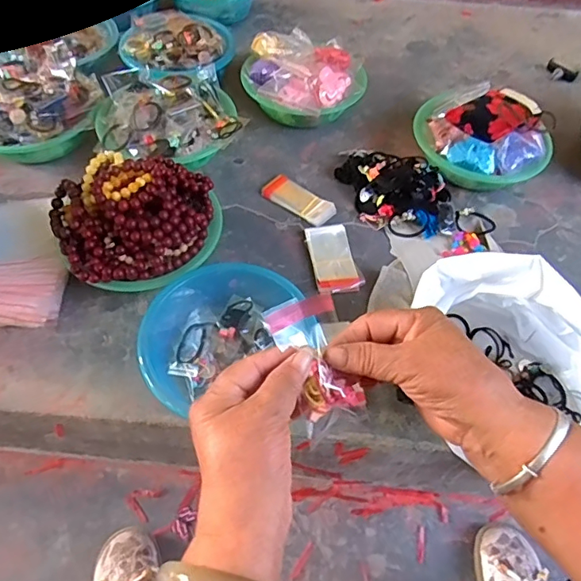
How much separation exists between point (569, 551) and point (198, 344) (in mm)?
494

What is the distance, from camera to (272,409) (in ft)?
0.959

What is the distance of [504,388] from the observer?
304mm

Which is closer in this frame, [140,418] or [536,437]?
[536,437]

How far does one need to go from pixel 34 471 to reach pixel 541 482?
76.9 centimetres

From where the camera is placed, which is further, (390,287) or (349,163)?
(349,163)

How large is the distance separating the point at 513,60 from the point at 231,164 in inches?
30.57

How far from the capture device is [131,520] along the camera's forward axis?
0.764 metres

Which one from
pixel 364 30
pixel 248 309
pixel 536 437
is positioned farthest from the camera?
pixel 364 30

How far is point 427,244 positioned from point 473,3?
919mm

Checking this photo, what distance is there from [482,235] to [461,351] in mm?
603

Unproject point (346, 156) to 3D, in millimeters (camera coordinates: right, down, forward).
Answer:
(103, -245, 920)

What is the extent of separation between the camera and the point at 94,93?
0.918 metres

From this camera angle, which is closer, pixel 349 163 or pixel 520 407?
pixel 520 407

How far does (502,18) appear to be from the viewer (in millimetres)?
1313

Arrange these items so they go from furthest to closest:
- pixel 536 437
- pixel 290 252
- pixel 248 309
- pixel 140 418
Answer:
pixel 290 252
pixel 248 309
pixel 140 418
pixel 536 437

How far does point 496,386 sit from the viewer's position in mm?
301

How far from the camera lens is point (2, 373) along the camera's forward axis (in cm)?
68.8

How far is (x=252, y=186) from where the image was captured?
0.903 meters

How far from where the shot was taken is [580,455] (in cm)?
28.8

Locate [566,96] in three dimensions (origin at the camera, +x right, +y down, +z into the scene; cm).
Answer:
(64.1, -45.1, 116.6)

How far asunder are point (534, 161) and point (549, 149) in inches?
2.15

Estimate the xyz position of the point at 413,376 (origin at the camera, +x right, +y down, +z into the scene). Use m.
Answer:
(0.076, 0.053, 0.307)
